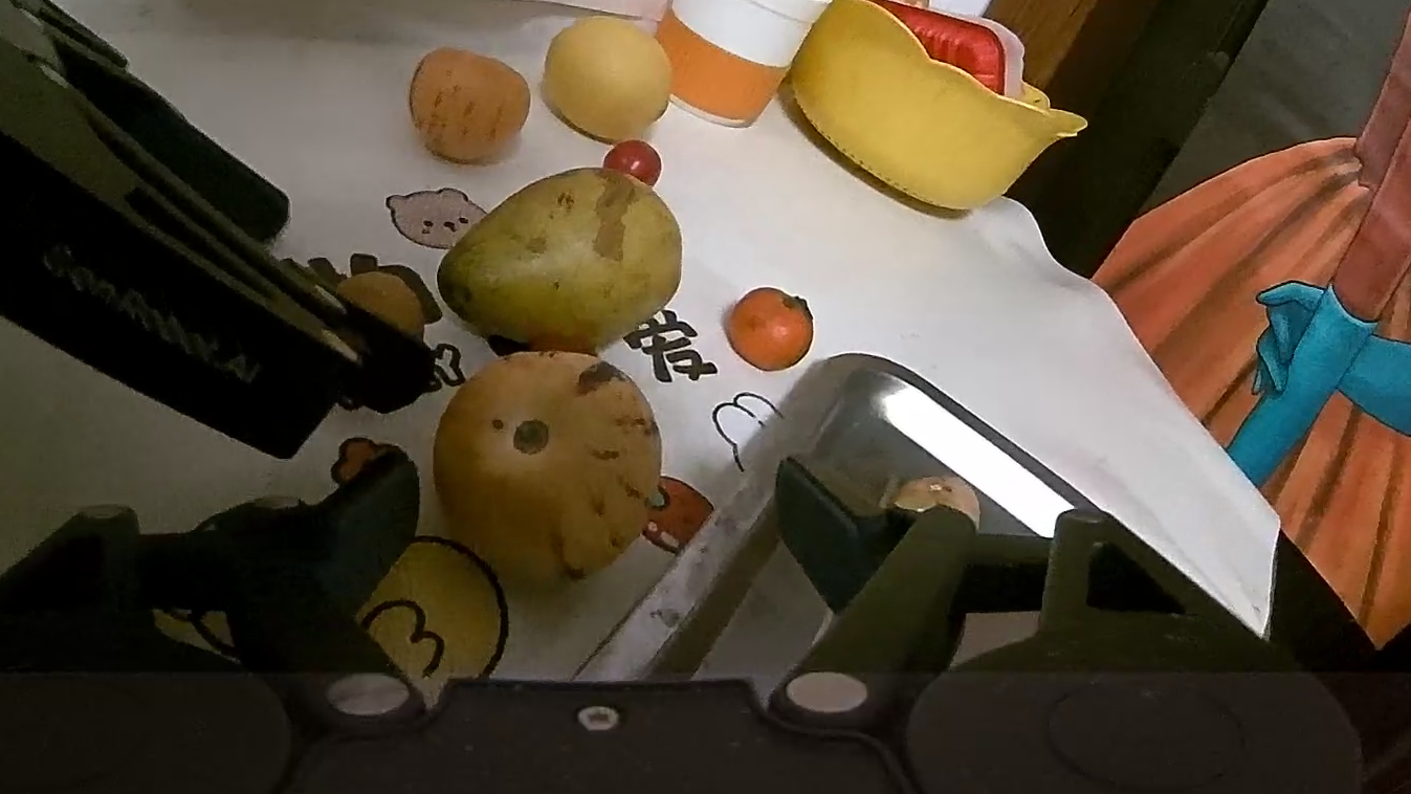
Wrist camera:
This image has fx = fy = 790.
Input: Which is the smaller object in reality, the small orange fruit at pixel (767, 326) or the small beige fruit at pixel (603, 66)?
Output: The small orange fruit
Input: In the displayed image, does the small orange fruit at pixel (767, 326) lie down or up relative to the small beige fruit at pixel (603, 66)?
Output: Down
